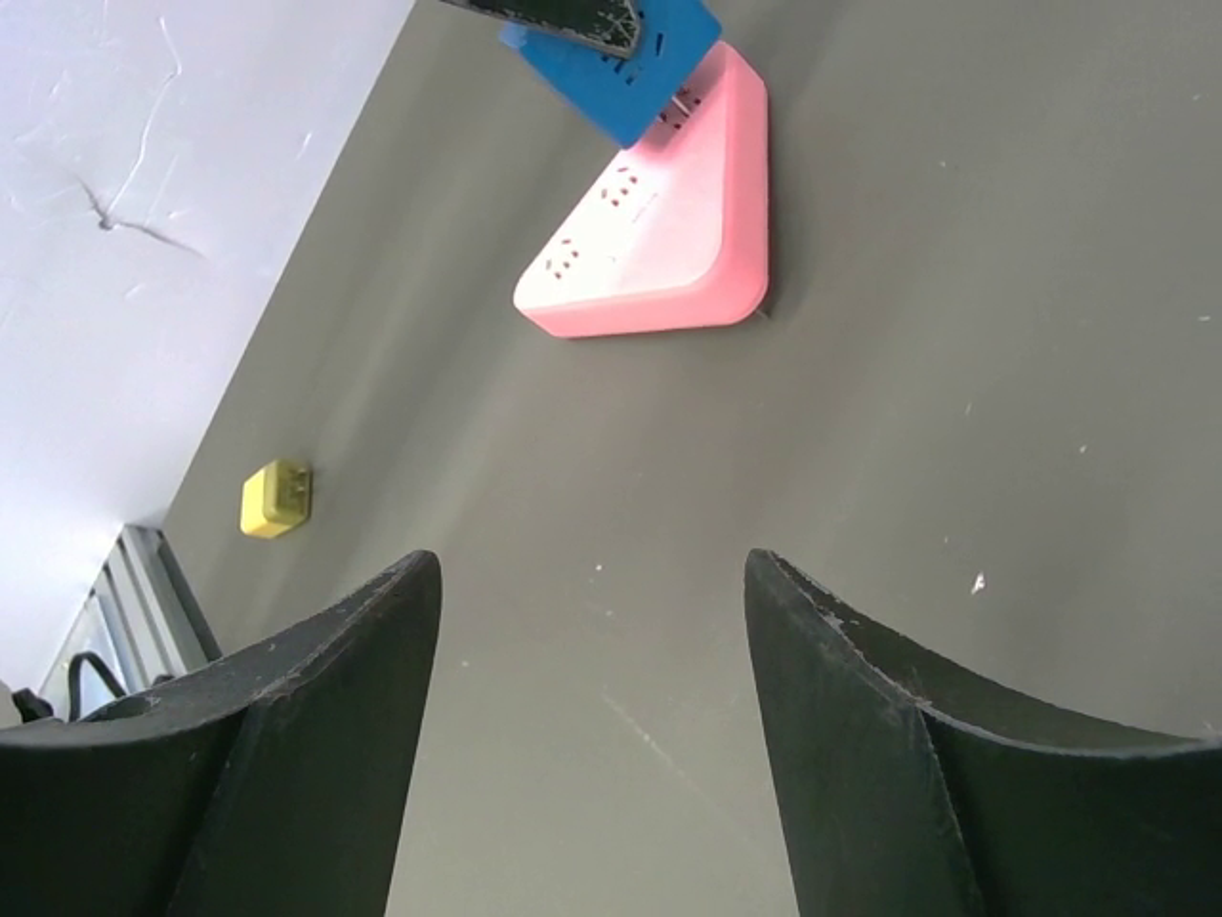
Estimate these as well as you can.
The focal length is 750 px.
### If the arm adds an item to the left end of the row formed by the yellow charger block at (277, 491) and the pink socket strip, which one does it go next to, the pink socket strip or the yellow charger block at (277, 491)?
the yellow charger block

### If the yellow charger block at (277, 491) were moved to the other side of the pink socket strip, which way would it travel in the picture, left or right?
right

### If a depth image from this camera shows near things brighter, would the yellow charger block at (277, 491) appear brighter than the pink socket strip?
no

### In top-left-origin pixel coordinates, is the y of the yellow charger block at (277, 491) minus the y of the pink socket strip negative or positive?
positive

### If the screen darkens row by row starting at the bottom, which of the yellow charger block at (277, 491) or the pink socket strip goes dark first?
the yellow charger block

